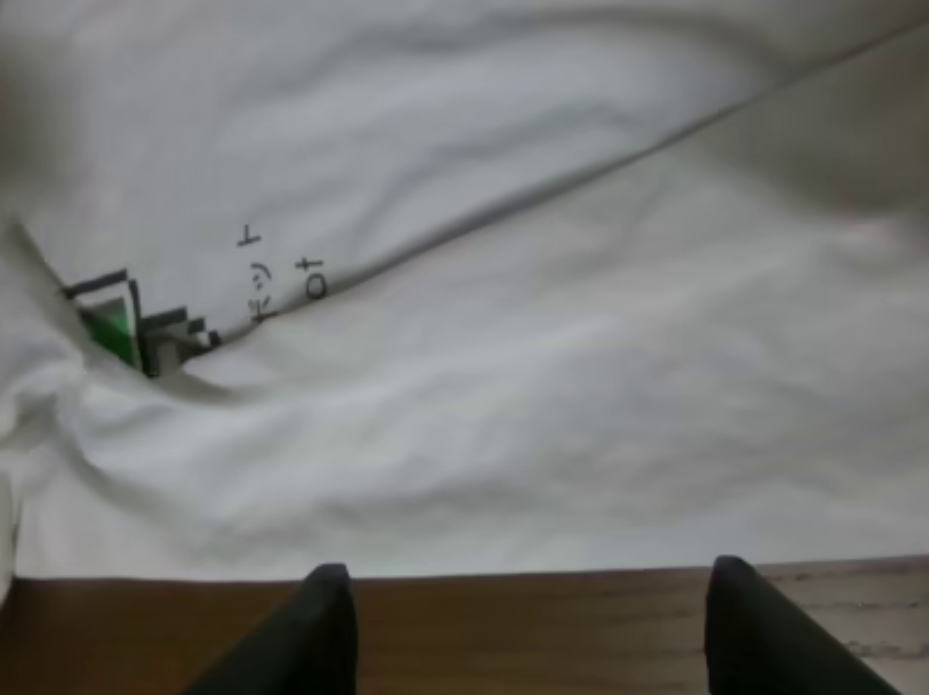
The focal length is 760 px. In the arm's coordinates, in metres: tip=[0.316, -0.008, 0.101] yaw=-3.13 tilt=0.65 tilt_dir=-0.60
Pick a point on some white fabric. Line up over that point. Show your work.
White fabric: pixel (876, 331)
Spot straight below the gripper: (765, 457)
Offset right in the image ≈ 0.024 m
Offset up in the image ≈ 0.033 m
Image right, in the arm's axes = (cos(yaw), sin(yaw)) = (cos(-3.13), sin(-3.13)) = (-1.000, -0.012)
Image up, in the arm's axes = (-sin(yaw), cos(yaw)) = (0.012, -1.000)
Move = offset right × image right + offset up × image up = 0.024 × (-1.000, -0.012) + 0.033 × (0.012, -1.000) = (-0.024, -0.033) m
New position = tip + move = (0.316, -0.008) + (-0.024, -0.033) = (0.292, -0.041) m
Distance to move = √((-0.024)² + (-0.033)²) = 0.041 m
Lined up before the move (within 0.02 m)? 0.041 ≥ 0.02, so no
